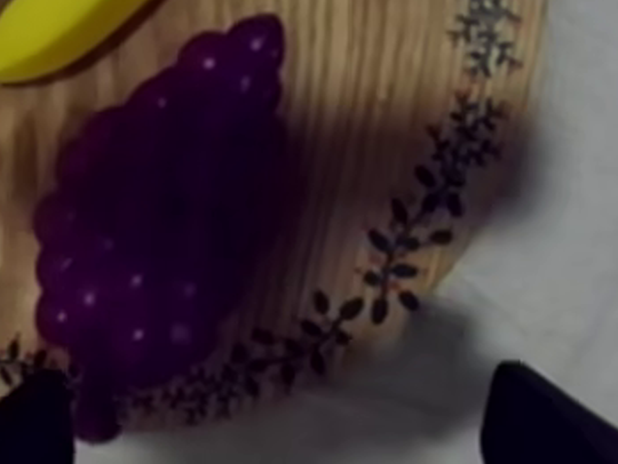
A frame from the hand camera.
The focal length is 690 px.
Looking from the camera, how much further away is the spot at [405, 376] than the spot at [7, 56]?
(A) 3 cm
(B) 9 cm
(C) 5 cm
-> (C)
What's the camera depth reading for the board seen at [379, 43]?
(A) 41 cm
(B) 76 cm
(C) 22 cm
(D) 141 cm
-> (C)
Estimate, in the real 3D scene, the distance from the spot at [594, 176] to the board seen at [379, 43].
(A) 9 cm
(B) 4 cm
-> (A)
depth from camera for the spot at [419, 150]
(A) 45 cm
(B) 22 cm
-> (B)
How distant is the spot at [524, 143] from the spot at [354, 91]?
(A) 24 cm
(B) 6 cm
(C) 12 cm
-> (B)
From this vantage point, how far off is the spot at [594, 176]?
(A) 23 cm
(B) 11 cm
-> (A)
